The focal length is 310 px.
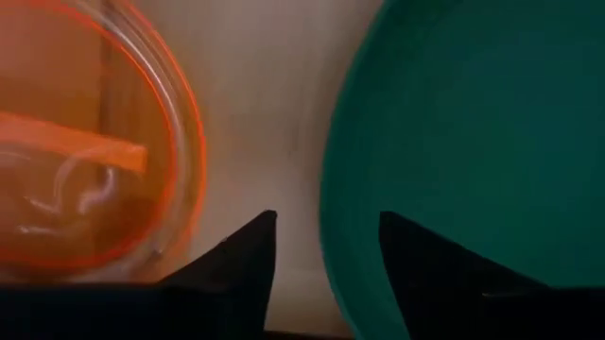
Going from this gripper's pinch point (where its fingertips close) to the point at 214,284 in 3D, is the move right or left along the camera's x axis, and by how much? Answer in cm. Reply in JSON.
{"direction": "left", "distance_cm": 2.7}

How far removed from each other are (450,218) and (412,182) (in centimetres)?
3.1

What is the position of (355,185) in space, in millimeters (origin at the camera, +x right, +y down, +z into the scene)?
(25, 6, 149)

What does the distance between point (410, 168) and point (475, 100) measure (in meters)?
0.044

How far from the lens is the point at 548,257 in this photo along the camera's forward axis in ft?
0.568

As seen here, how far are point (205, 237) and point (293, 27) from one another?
0.352 feet

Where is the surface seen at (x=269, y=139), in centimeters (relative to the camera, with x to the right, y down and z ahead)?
(-1.6, -1.6, 14.3)

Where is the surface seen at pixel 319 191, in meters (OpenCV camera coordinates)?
(0.008, 0.009, 0.154)

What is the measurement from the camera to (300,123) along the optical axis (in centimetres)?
14.3

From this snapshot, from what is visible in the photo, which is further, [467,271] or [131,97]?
[131,97]

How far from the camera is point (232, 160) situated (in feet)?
0.473

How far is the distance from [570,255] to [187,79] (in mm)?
225

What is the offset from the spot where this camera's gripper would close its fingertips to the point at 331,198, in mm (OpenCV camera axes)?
(3, -7, 35)

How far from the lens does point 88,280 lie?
15.1 cm

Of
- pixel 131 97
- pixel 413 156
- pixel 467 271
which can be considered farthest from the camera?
pixel 413 156

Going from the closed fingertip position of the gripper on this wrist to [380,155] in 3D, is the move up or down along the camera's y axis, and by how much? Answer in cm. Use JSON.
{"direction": "up", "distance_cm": 2.8}

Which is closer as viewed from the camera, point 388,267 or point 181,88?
point 388,267

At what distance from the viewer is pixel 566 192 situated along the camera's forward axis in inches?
6.44

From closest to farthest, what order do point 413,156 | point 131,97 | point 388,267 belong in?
point 388,267, point 131,97, point 413,156

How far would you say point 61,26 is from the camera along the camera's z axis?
0.390 ft

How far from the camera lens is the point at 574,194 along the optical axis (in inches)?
6.46

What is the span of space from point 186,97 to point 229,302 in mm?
103

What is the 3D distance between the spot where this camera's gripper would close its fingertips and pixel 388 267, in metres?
0.024

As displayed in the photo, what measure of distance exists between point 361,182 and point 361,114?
33 mm

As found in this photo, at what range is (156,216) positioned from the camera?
0.476ft

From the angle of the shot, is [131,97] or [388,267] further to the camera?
[131,97]

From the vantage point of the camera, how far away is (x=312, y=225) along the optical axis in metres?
0.159
